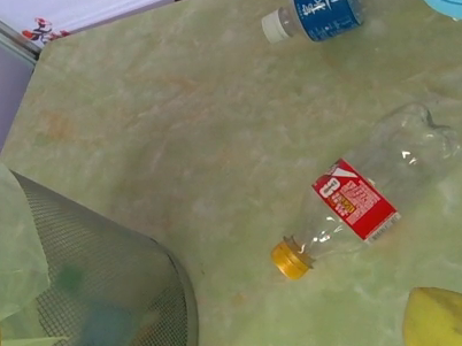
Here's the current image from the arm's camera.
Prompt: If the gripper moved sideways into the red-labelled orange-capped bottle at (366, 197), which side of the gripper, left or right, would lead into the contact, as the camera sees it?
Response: right

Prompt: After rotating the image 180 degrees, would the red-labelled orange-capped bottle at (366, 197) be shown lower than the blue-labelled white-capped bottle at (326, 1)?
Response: no

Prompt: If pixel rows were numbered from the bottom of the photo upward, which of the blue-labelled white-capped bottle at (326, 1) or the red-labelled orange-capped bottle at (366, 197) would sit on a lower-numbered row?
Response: the red-labelled orange-capped bottle

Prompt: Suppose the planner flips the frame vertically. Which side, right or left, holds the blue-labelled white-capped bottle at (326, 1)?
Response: right

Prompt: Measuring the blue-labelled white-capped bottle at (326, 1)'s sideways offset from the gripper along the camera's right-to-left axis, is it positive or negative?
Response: negative

